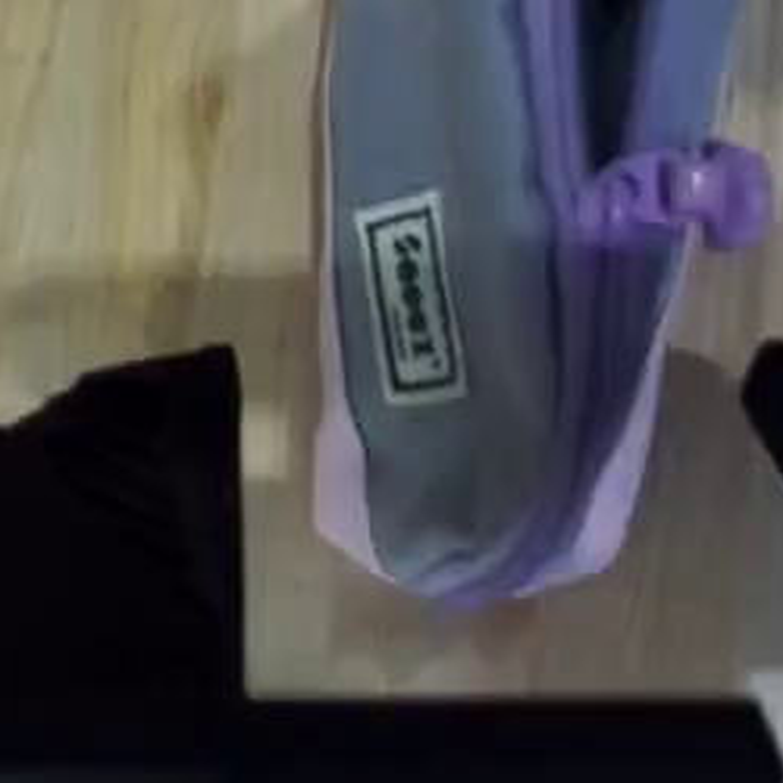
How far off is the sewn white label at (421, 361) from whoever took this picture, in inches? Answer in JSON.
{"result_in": 8.7}
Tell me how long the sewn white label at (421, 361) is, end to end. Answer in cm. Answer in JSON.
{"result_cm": 3.9}
